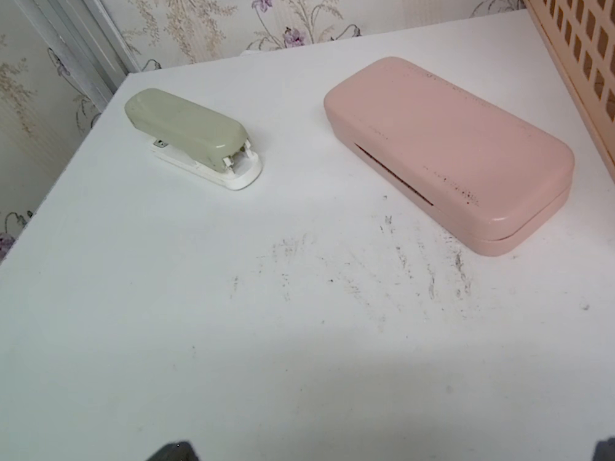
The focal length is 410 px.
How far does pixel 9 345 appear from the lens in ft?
0.899

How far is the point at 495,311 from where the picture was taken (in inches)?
7.16

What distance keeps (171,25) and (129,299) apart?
0.919ft

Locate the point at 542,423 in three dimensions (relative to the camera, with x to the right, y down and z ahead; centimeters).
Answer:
(9.3, 7.2, 14.8)

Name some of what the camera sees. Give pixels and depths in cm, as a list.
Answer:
- stapler [195,143]: 28.1 cm
- pink case [444,149]: 21.7 cm

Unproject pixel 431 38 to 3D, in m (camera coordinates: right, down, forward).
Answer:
(0.111, -0.160, 0.350)

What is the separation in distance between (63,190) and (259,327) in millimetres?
223

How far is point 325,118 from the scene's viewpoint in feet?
1.043

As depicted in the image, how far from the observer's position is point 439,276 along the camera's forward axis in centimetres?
20.3

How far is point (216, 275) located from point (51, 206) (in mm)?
169

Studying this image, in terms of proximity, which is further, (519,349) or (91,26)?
(91,26)

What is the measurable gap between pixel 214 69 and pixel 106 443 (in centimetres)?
31.2

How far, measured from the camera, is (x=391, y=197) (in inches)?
9.73

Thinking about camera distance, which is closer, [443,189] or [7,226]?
[443,189]

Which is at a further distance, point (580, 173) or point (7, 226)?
point (7, 226)

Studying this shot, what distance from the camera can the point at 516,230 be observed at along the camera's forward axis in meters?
0.184

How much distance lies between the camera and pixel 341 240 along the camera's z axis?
24.0 centimetres

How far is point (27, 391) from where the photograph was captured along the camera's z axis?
248mm
